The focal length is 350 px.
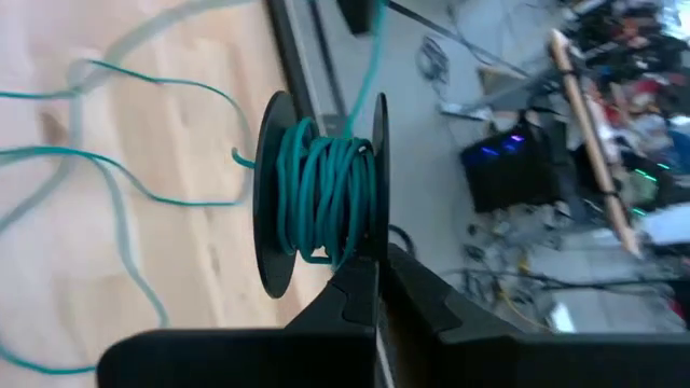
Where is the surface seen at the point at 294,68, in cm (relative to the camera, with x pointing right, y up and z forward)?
(-6.1, 15.0, 40.8)

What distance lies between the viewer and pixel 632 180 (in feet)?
5.873

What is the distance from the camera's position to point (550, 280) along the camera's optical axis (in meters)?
2.599

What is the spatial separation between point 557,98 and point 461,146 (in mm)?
641

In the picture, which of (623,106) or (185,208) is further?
(623,106)

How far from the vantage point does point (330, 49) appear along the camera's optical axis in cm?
173.0

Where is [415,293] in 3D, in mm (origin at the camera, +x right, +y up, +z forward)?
(14, -20, 72)

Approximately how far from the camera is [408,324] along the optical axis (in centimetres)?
7.4

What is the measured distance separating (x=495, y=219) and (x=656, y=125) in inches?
40.58

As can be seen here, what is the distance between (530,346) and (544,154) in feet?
7.812

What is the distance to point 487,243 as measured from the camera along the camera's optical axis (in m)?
2.340

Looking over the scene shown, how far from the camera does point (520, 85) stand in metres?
2.330

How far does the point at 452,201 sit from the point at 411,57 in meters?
0.984

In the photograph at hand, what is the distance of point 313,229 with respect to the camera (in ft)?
0.388

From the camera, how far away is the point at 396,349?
0.082 metres

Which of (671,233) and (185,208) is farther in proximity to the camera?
(671,233)

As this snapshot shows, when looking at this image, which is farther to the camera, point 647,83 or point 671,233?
point 671,233

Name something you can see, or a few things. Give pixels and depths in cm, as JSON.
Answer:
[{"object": "black spool", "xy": [322, 194], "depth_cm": 11.5}]
